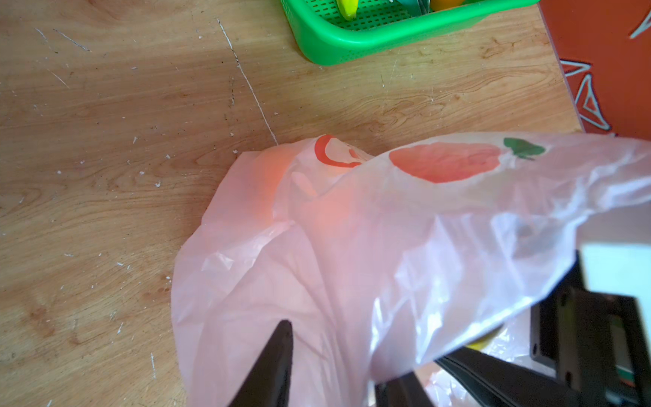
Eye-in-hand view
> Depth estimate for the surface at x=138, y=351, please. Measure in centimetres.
23.6 centimetres.
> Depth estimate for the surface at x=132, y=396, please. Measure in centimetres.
23.2 centimetres.
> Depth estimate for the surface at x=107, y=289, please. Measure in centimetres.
23.3 centimetres.
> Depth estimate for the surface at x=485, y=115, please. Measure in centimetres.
39.0 centimetres.
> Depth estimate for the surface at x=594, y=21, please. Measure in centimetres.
45.2 centimetres.
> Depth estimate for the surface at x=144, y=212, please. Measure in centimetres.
24.6 centimetres.
